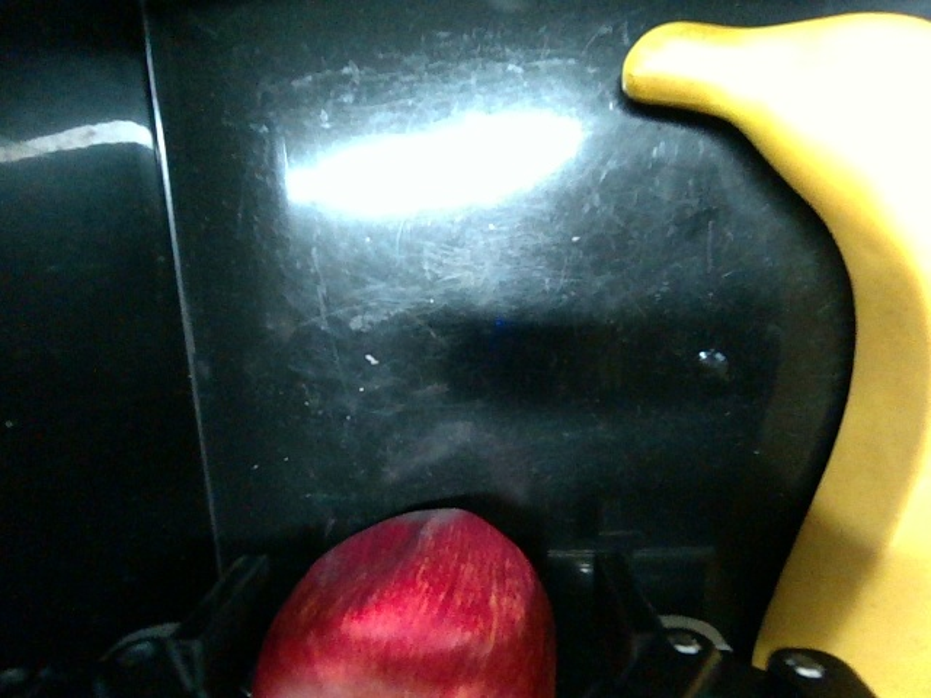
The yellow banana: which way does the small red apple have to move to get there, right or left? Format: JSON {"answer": "right"}
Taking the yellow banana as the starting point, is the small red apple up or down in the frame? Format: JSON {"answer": "down"}
